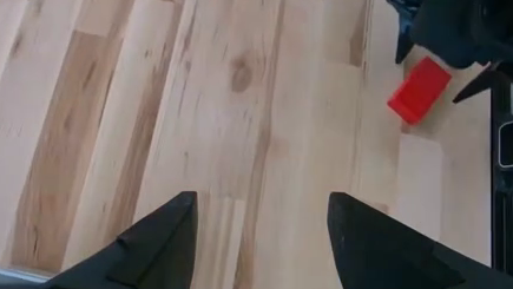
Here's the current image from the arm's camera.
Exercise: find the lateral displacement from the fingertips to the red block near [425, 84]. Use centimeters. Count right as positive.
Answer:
16.9
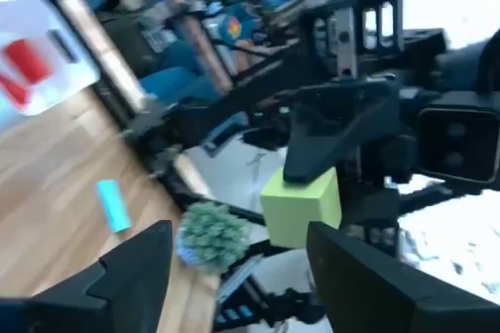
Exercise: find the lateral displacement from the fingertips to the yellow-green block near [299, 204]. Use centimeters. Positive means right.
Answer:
2.6
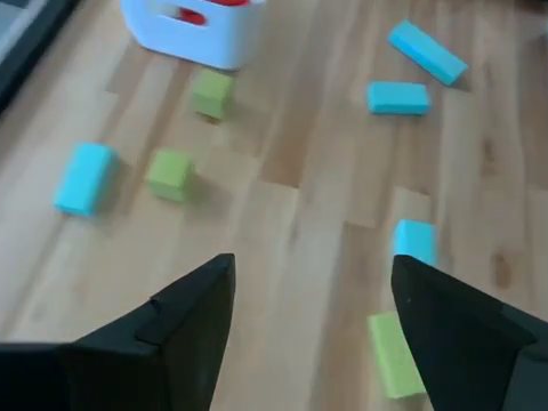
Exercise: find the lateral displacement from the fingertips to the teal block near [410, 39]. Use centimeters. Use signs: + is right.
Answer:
12.6
